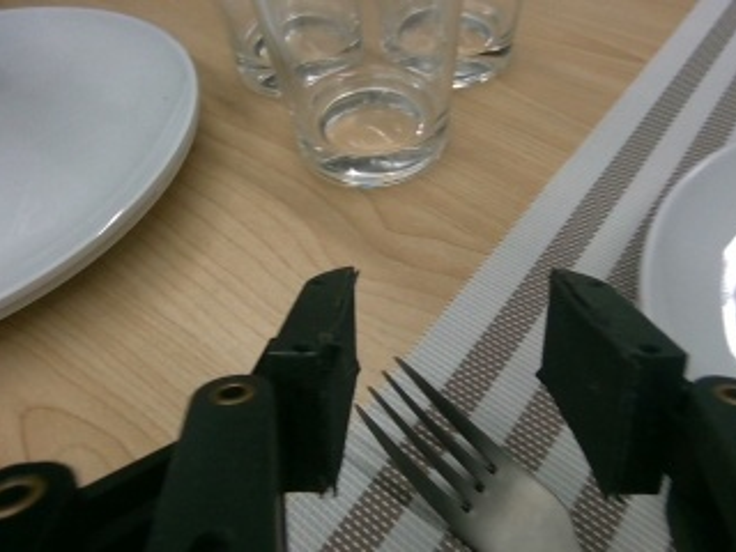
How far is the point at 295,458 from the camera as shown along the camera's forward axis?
7.4cm

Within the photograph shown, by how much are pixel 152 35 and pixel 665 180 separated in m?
0.234

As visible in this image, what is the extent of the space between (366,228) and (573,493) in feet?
0.360

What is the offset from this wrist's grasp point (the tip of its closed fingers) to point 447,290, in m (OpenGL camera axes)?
(0.009, 0.001, -0.055)

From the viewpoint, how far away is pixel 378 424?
0.142 m

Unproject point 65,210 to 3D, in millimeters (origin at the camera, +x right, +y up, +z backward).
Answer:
(-113, 25, -197)

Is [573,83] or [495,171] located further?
[573,83]

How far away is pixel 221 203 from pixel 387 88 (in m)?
0.081

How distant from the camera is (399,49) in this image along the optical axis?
0.155 m

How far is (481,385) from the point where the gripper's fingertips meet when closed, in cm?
4.6

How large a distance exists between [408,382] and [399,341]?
0.047 feet

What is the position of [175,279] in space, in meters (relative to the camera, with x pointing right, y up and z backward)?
(-0.067, -0.001, -0.181)

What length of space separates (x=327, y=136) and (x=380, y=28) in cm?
4.7

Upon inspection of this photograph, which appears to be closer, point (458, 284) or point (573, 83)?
point (458, 284)

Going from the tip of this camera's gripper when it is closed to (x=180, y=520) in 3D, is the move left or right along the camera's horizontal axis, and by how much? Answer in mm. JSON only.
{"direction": "left", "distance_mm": 36}

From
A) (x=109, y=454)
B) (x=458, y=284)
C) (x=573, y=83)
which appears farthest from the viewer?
(x=573, y=83)

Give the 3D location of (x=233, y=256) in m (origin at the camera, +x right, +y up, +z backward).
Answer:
(-0.048, 0.007, -0.185)

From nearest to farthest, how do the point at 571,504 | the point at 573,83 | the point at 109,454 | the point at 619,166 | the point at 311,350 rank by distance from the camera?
the point at 311,350
the point at 571,504
the point at 109,454
the point at 619,166
the point at 573,83

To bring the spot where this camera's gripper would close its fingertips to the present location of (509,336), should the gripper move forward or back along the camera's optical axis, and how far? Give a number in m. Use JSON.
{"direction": "forward", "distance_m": 0.042}

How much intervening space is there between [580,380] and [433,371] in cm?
7.0

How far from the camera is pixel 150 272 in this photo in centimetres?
18.4

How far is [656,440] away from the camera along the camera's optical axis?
0.225 ft

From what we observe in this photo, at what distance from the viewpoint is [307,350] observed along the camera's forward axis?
0.072 metres

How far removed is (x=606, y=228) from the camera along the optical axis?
0.175 metres

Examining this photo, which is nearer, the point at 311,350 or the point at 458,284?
the point at 311,350

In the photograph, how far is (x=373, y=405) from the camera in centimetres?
14.5

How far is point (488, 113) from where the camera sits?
8.68 inches
